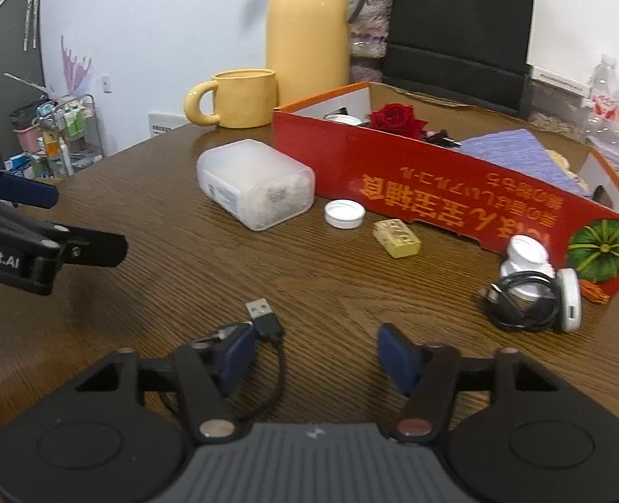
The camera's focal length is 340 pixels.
* **closest to lens, pixel (277, 359) or pixel (104, 119):** pixel (277, 359)
* **pixel (416, 219) distance from pixel (104, 119):** 1685 mm
* **camera-nearest of pixel (433, 12) and pixel (68, 364):** pixel (68, 364)
* **nearest pick (pixel (416, 219), pixel (47, 101)):** pixel (416, 219)
* **pixel (176, 216) z-depth:** 265 mm
